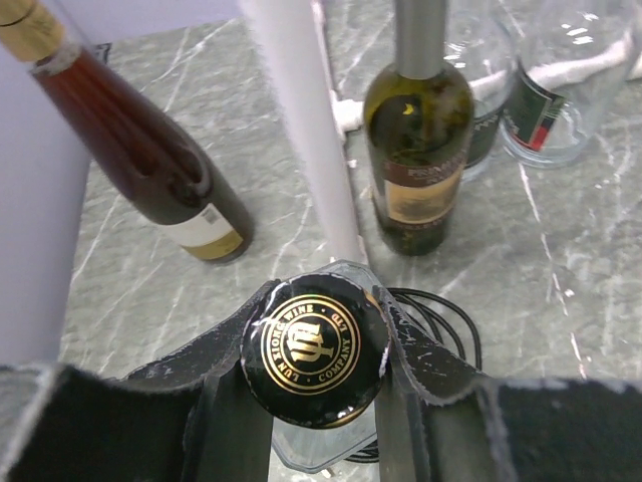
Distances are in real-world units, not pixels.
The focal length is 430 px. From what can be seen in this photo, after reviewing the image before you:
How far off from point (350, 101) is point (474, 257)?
22.0cm

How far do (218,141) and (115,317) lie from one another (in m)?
0.231

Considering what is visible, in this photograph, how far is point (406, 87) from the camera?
24.7cm

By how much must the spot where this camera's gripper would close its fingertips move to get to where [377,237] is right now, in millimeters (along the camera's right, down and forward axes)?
(55, -22, 295)

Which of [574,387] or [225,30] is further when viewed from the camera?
[225,30]

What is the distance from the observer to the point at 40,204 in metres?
0.509

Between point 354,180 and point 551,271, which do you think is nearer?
point 551,271

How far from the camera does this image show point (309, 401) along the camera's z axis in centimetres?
9.3

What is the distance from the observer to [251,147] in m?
0.522

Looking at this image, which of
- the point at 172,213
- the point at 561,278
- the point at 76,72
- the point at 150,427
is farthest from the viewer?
the point at 561,278

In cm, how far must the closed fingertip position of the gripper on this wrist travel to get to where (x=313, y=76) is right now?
8.7

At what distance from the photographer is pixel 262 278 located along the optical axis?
1.484ft

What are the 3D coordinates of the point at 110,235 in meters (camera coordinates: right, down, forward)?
(-0.239, -0.006, 0.509)

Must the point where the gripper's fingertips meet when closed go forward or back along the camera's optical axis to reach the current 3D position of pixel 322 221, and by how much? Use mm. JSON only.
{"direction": "forward", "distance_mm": 151}

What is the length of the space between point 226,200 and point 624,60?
355 millimetres

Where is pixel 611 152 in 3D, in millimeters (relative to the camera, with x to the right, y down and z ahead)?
(307, -94, 436)

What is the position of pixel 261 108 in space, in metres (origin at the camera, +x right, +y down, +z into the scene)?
(-0.073, -0.163, 0.543)

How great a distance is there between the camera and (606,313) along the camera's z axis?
37.6 cm

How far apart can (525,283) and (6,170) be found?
53.9 centimetres

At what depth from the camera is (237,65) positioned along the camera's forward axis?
57.9 centimetres

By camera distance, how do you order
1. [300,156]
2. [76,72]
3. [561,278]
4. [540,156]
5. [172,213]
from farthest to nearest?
[540,156], [561,278], [172,213], [76,72], [300,156]

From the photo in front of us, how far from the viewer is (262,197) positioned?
1.614ft

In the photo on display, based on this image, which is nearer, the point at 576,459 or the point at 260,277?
the point at 576,459

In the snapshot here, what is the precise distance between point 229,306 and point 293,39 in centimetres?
33.3

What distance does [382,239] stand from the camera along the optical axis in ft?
1.436

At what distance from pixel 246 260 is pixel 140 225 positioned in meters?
0.138

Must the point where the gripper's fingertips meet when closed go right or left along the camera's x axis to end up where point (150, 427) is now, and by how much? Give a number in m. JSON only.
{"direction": "left", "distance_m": 0.023}
